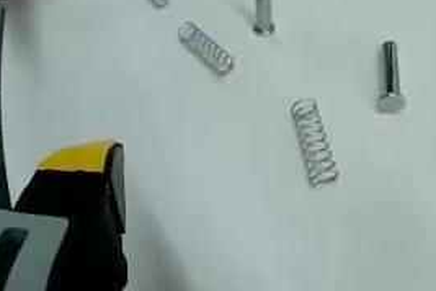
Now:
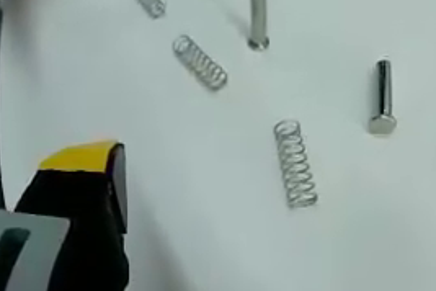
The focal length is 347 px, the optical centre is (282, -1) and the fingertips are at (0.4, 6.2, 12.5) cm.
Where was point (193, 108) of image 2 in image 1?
[199, 95]
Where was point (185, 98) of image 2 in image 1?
[190, 85]
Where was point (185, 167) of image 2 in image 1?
[193, 153]
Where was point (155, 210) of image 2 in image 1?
[155, 207]
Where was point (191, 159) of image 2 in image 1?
[199, 144]
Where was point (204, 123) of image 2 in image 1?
[211, 109]
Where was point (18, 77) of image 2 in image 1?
[21, 73]
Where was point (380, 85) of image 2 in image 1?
[387, 65]
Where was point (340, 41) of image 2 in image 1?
[344, 28]
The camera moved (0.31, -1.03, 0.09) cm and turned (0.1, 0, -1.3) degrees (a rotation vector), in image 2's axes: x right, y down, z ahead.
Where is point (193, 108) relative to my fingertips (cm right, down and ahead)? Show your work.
Same point in image 1: (199, 95)
Lens distortion: too large to triangulate
Depth ≈ 21.2 cm
Right of the camera ≈ -5.8 cm
Down from the camera ≈ 7.1 cm
Offset = (right, down, depth) - fingertips = (-5.8, 7.1, 21.2) - (0.4, 6.2, 12.5) = (-6.2, 0.9, 8.7) cm
Between the fingers? no
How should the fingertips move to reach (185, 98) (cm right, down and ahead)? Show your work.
Same point in image 1: (190, 85)
Lens distortion: too large to triangulate
Depth ≈ 21.8 cm
Right of the camera ≈ -6.5 cm
Down from the camera ≈ 6.6 cm
Offset = (right, down, depth) - fingertips = (-6.5, 6.6, 21.8) - (0.4, 6.2, 12.5) = (-6.9, 0.4, 9.3) cm
Between the fingers? no
